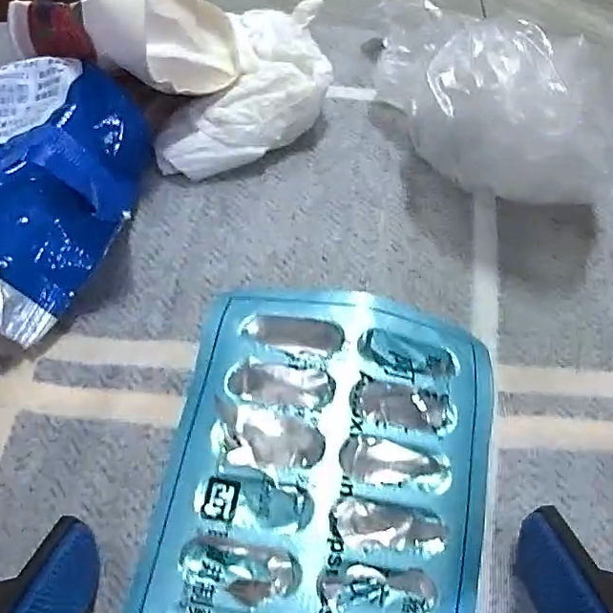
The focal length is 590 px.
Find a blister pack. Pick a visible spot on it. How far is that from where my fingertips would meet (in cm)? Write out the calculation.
Where the fingertips would meet: at (317, 527), depth: about 12.9 cm
Blister pack: at (311, 526), depth: about 11.2 cm
Ahead = object depth - fingertip depth = 11.2 - 12.9 = -1.7 cm
Right of the fingertips: about -0.1 cm
Down from the fingertips: about -0.5 cm
Total distance = sqrt(ahead^2 + right^2 + down^2) = sqrt((-1.7)^2 + (-0.1)^2 + (-0.5)^2) = 1.8 cm
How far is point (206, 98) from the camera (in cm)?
17.3
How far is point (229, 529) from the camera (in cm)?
11.2
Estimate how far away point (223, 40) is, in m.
0.175
